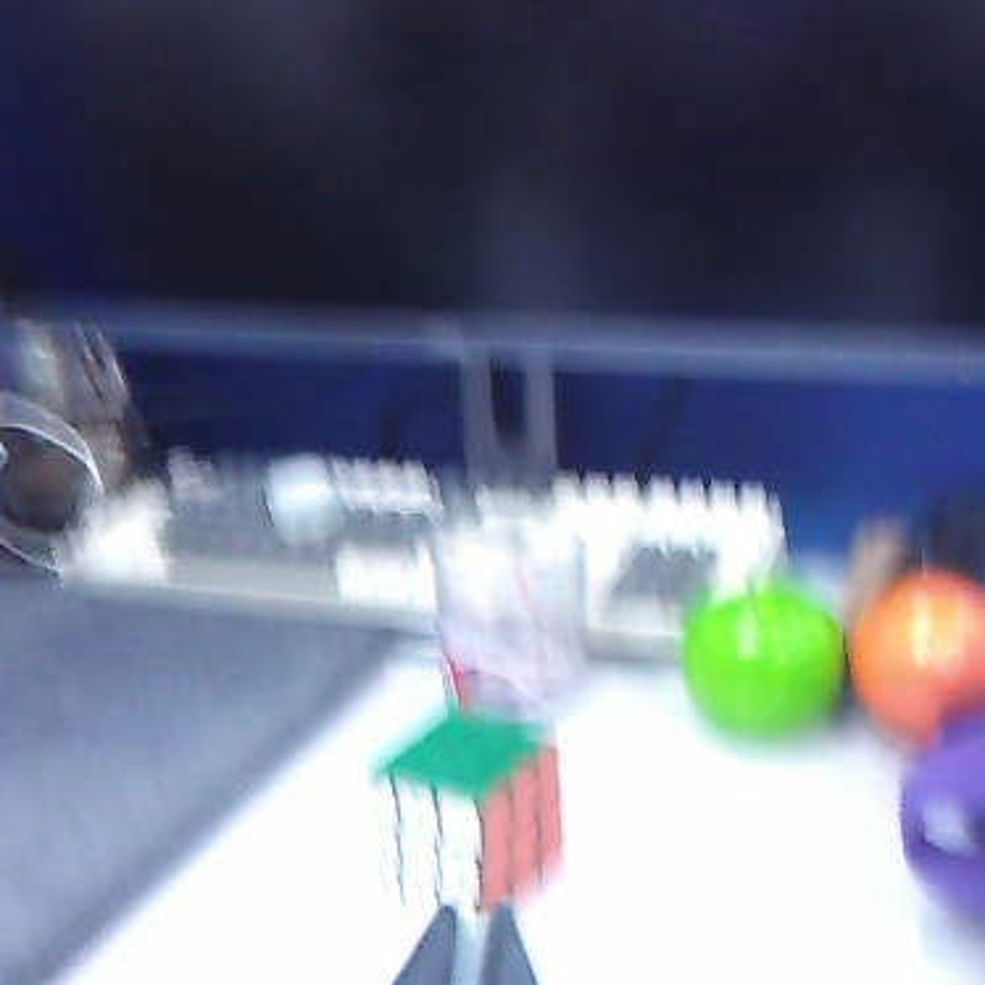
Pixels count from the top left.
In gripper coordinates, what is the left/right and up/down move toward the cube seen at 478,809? left: 3.4 centimetres; down: 25.3 centimetres
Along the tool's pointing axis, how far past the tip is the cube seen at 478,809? approx. 24.0 centimetres
